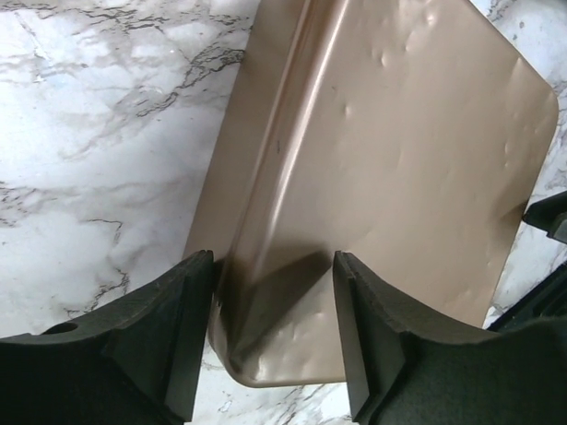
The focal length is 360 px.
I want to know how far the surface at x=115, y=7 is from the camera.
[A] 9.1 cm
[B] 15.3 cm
[B] 15.3 cm
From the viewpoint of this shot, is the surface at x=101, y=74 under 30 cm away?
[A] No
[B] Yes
[B] Yes
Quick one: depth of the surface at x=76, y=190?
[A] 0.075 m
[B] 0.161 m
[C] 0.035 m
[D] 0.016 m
[B] 0.161 m
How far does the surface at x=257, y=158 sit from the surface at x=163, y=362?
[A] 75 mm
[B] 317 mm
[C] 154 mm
[A] 75 mm
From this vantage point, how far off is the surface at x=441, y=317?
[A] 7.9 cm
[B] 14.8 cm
[A] 7.9 cm
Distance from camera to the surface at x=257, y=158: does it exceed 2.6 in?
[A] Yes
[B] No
[A] Yes
